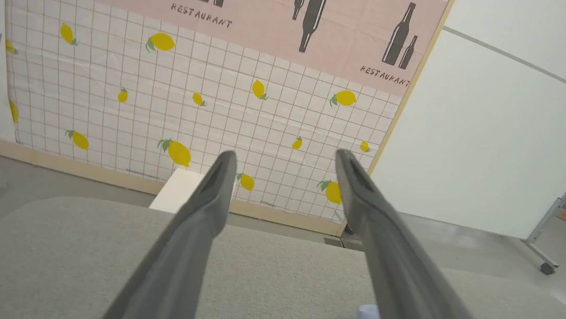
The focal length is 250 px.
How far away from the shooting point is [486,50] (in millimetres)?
969

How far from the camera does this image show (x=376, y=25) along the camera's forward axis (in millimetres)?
740

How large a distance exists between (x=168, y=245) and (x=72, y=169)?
112.5 cm

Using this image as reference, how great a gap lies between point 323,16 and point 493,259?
1.512 m

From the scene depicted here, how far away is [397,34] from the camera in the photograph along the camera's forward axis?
0.755 metres

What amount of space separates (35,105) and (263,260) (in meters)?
0.952

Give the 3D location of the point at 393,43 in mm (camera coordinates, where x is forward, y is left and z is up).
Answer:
(767, -347, 363)

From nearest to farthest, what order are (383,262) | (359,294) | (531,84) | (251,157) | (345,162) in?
(383,262), (345,162), (359,294), (251,157), (531,84)

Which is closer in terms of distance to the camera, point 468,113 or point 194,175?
point 194,175

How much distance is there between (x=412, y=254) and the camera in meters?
0.065

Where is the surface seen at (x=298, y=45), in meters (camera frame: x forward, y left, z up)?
(0.752, -0.049, 0.351)

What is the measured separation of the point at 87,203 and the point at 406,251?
0.492 meters

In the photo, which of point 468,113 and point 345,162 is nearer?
point 345,162

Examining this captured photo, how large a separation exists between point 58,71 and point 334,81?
886 mm

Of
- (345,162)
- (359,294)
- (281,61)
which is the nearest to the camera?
(345,162)

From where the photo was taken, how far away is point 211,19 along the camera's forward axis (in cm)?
70.0

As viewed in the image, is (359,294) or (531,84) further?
(531,84)

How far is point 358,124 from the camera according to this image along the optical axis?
2.892 feet

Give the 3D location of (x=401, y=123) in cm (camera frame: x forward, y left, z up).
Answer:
(108.3, -51.0, 15.6)

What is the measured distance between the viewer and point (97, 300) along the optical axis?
0.888ft

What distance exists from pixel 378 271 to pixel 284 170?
0.879m

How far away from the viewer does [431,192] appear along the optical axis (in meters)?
1.269

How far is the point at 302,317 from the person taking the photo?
0.330 m
